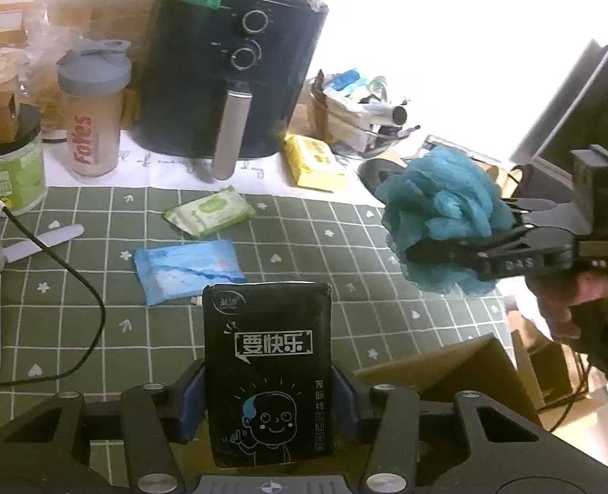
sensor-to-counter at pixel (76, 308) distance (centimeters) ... 35.8
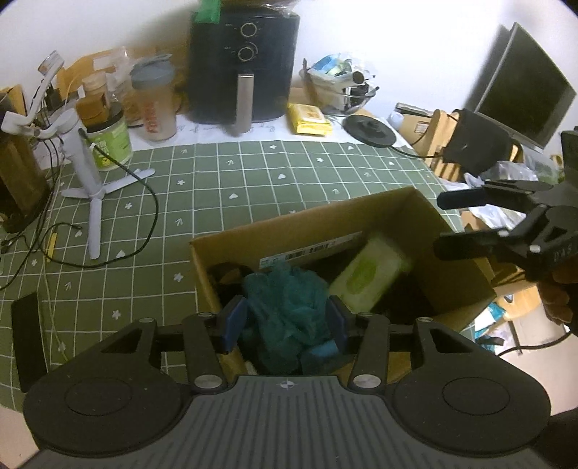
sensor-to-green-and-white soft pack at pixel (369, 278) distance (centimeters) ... 28.9
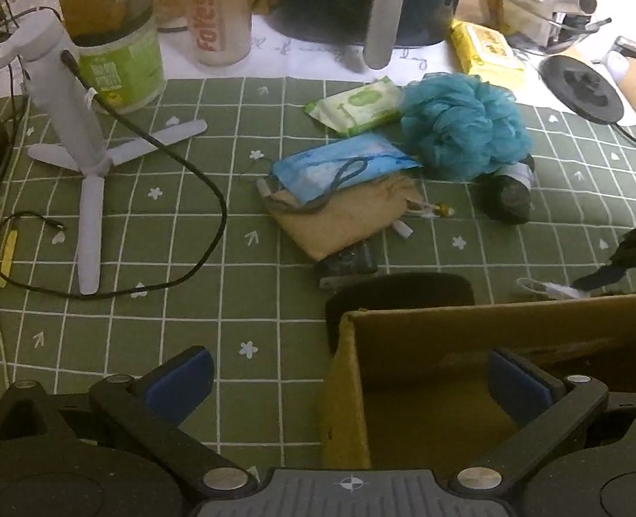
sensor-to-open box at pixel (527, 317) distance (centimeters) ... 19.7
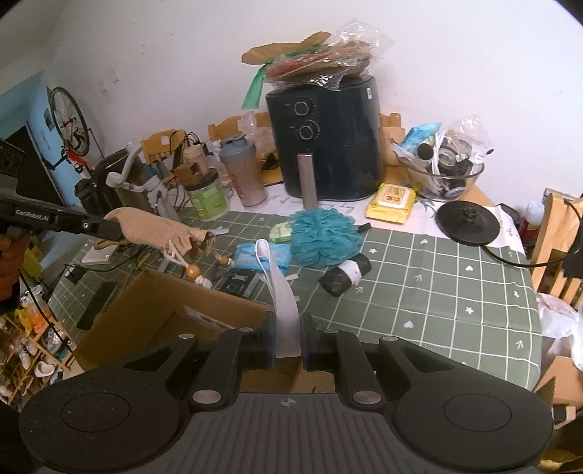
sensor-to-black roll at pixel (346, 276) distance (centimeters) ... 43.7
